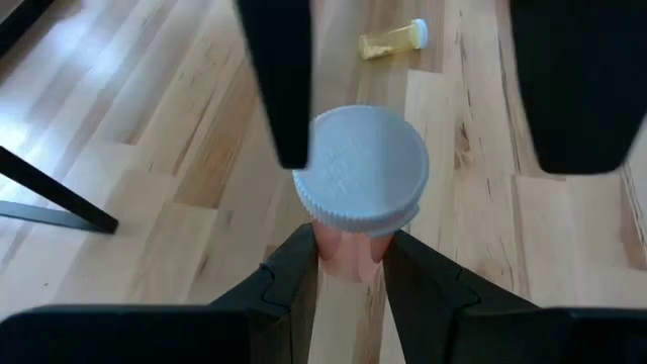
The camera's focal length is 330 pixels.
the point at (579, 283) or the white cap seen at (361, 172) nearer camera: the white cap seen at (361, 172)
the point at (475, 67) camera depth: 30.8 cm
the point at (425, 342) distance from viewpoint: 7.2 cm
the point at (227, 94) depth: 29.6 cm
distance between the white cap seen at (361, 172) and the point at (425, 342): 4.1 cm
range to the point at (63, 124): 28.3 cm
the point at (27, 287) depth estimate: 21.8 cm
dist the point at (579, 283) to the point at (227, 94): 30.7 cm
